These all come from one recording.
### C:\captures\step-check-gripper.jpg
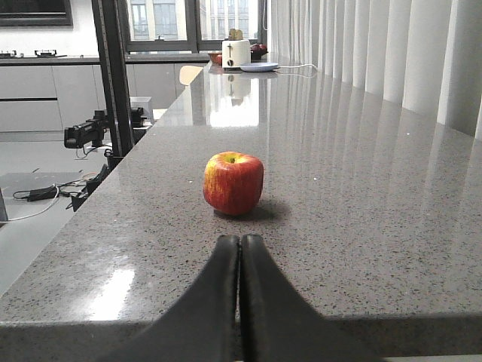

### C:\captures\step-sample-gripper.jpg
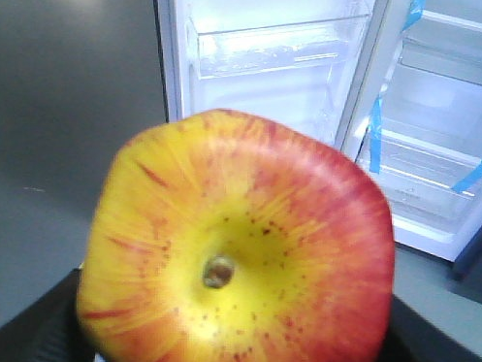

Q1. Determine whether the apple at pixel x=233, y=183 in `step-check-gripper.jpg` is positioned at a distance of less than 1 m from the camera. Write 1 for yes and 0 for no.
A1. 1

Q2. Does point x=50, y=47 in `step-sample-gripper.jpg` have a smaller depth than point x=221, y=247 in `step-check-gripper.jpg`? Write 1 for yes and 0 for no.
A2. 0

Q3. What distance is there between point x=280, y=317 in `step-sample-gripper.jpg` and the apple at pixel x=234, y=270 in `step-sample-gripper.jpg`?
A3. 0.014 m.

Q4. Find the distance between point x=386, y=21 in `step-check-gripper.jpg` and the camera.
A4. 1.183 m.

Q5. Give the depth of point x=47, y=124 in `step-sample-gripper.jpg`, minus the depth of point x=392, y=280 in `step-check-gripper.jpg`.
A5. 1.307 m.

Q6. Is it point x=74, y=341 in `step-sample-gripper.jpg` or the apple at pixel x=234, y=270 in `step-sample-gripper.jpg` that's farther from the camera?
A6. The apple at pixel x=234, y=270 in `step-sample-gripper.jpg`.

